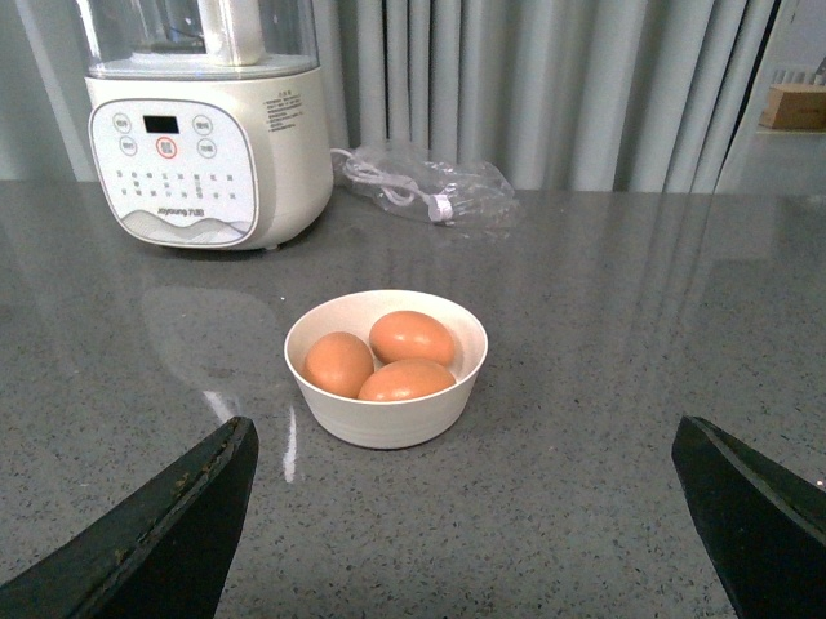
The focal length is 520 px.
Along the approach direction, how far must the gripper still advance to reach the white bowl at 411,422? 13.1 centimetres.
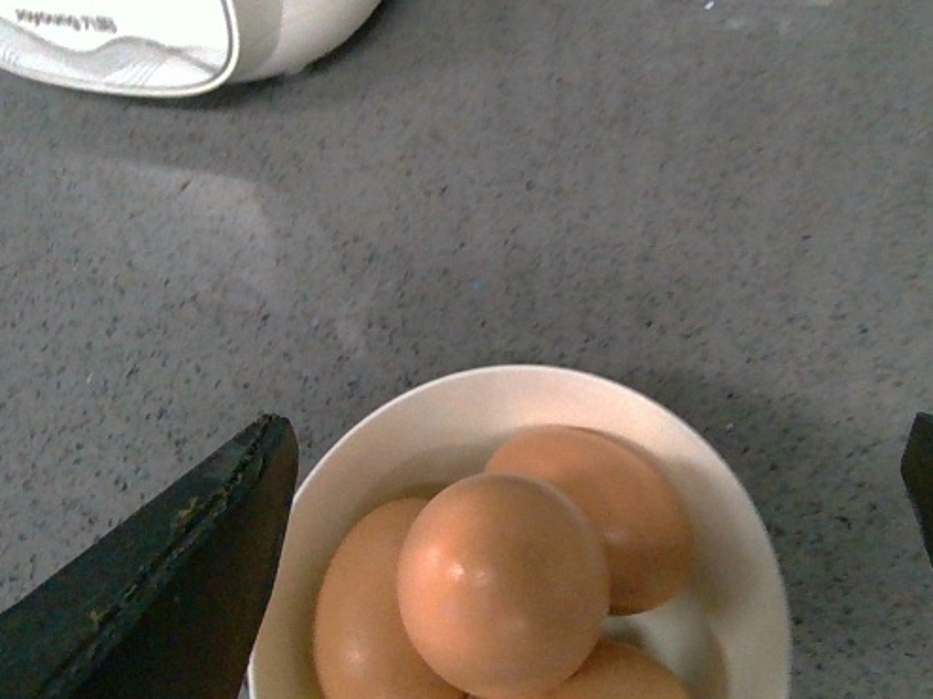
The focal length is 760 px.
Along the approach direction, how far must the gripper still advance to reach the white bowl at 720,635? 3.3 centimetres.
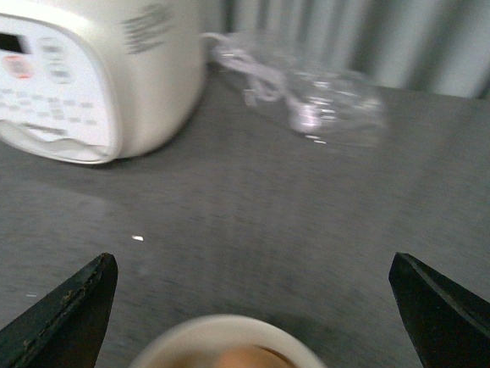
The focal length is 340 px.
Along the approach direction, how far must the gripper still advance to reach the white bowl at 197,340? 5.3 centimetres.
